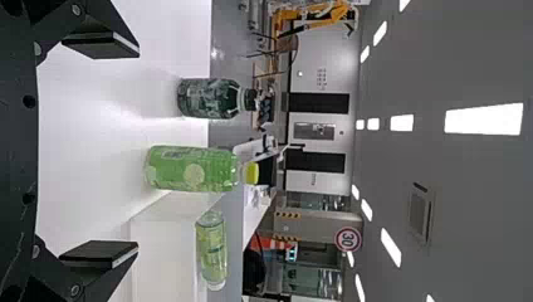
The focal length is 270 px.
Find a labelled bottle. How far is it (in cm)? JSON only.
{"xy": [214, 98], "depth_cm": 43.0}
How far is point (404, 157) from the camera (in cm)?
466.5
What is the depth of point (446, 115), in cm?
327.3
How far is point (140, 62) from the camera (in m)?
0.35
